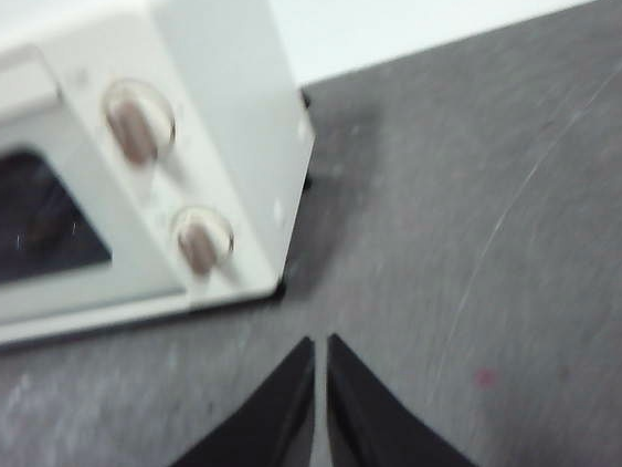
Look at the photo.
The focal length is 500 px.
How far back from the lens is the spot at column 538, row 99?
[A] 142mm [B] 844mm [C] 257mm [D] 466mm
[D] 466mm
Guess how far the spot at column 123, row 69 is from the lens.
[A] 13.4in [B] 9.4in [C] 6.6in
[B] 9.4in
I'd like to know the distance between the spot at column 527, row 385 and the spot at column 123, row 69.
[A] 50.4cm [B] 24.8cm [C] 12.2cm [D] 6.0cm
[B] 24.8cm
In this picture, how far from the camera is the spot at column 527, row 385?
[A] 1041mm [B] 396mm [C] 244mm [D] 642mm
[C] 244mm
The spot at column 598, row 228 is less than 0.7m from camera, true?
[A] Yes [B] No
[A] Yes
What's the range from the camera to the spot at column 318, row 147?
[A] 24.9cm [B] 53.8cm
[B] 53.8cm
